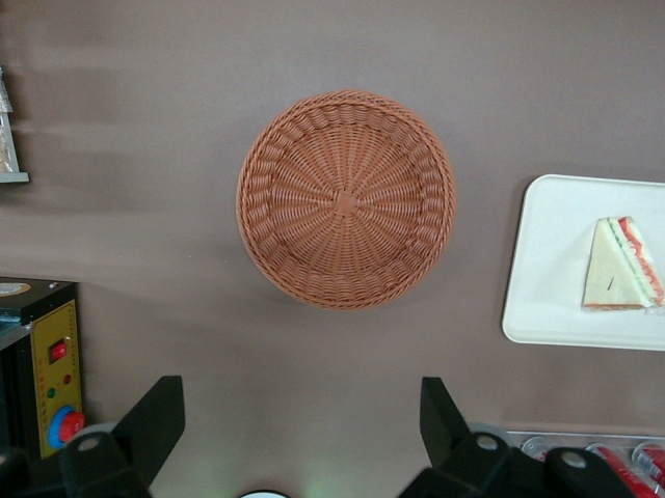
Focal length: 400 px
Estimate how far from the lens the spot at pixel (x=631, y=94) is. 56.8 cm
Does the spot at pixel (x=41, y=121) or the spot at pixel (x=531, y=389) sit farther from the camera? the spot at pixel (x=531, y=389)
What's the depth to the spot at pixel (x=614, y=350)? 65.8 cm
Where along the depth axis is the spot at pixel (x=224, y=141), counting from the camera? 56.8 cm
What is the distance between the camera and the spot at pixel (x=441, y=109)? 56.6 cm
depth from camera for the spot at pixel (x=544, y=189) 59.3 cm
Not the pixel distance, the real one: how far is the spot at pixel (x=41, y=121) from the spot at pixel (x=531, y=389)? 85.1 cm
